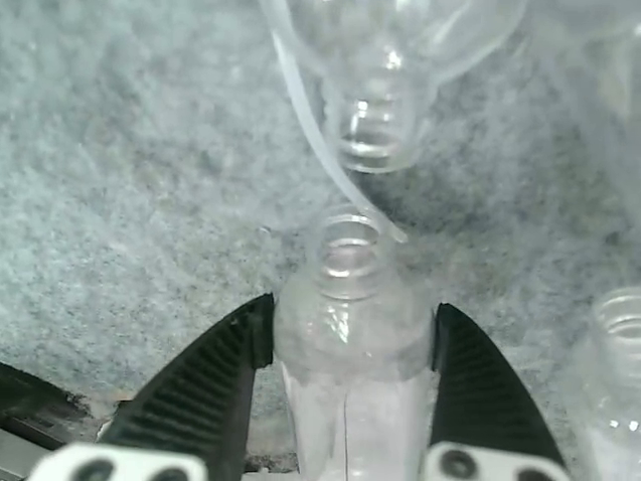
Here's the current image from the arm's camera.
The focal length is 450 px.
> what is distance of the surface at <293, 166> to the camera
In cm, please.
11.3 cm
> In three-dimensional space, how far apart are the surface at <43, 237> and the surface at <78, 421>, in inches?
4.5 in
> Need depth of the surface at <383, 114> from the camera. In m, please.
0.103 m
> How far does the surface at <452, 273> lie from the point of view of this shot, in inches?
5.1 in
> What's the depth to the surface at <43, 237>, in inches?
5.5 in
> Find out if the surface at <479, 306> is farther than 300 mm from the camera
no
